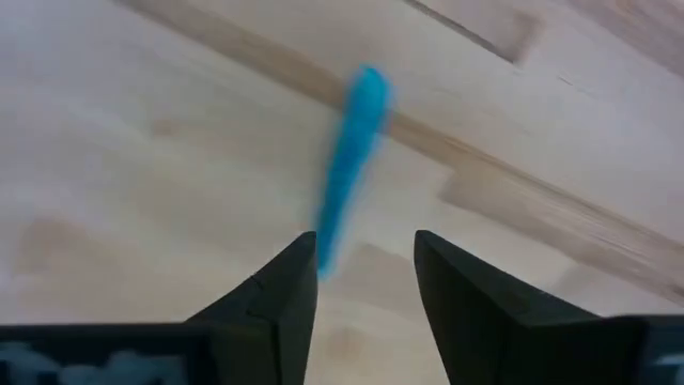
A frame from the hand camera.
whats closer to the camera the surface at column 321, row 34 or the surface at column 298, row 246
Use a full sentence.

Of the surface at column 298, row 246 and the surface at column 321, row 34, the one nearer the lens is the surface at column 298, row 246.

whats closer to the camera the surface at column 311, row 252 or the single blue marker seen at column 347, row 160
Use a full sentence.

Of the single blue marker seen at column 347, row 160 and the surface at column 311, row 252, the one nearer the lens is the surface at column 311, row 252.

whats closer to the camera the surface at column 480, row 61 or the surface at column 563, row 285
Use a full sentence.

Of the surface at column 563, row 285 and the surface at column 480, row 61, the one nearer the lens is the surface at column 480, row 61.

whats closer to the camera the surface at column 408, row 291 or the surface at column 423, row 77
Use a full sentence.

Of the surface at column 423, row 77 and the surface at column 408, row 291, the one nearer the lens is the surface at column 423, row 77.

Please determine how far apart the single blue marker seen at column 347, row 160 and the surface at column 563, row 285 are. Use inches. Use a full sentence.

distance from the single blue marker seen at column 347, row 160 to the surface at column 563, row 285 is roughly 4.6 inches

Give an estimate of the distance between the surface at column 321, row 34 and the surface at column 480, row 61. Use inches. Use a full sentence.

The straight-line distance between the surface at column 321, row 34 and the surface at column 480, row 61 is 2.3 inches.

